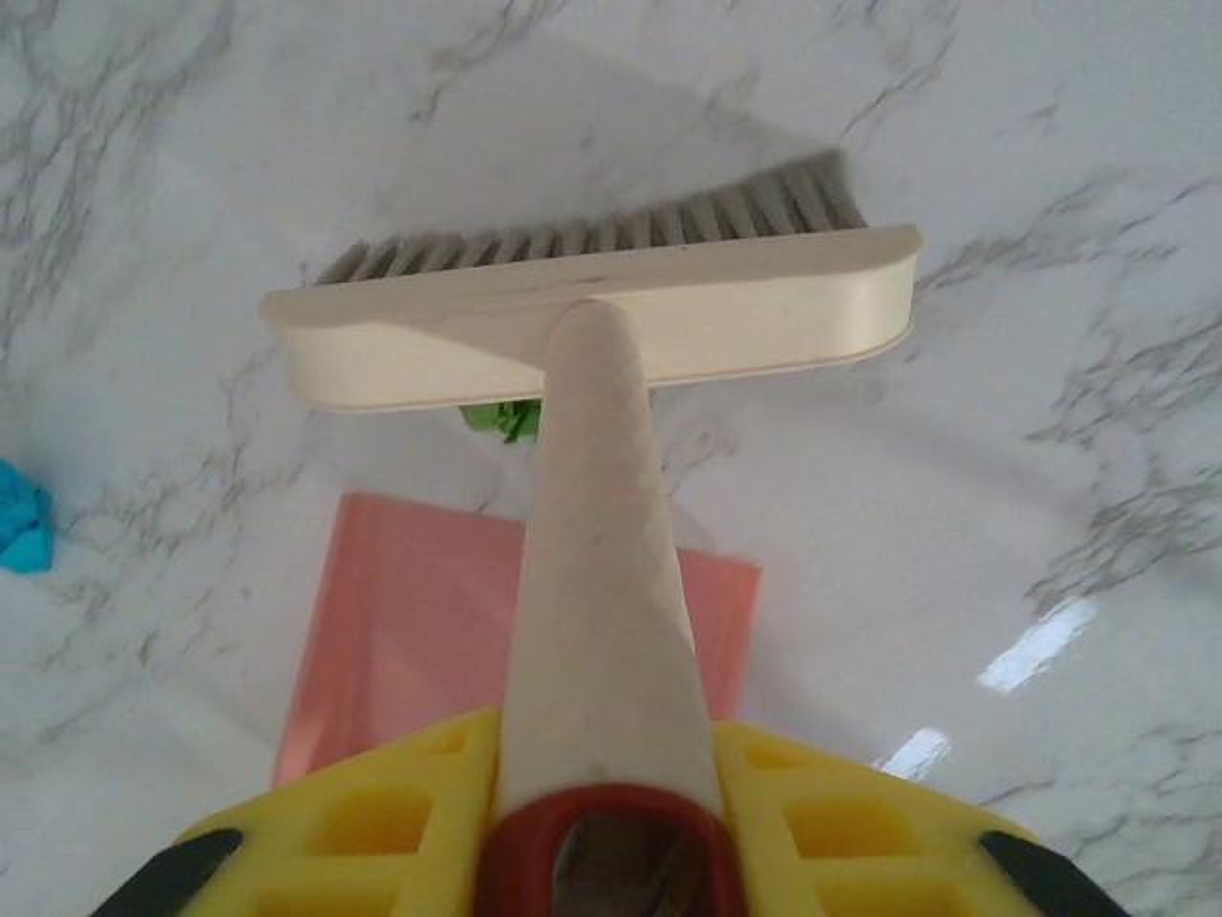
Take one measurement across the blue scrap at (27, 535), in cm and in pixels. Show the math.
Real span ~ 3.8 cm
Endpoints: (27, 478), (27, 574)
Apparent span = 574 - 478 = 96 px
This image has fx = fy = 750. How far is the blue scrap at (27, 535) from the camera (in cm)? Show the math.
Depth = focal length * real span / apparent span = 750 * 3.8 / 96 = 29.7 cm
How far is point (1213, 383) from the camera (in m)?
0.217
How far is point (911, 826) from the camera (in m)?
0.067
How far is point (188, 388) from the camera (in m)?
0.280
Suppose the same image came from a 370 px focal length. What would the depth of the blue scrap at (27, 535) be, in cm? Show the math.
Depth = focal length * real span / apparent span = 370 * 3.8 / 96 = 14.6 cm
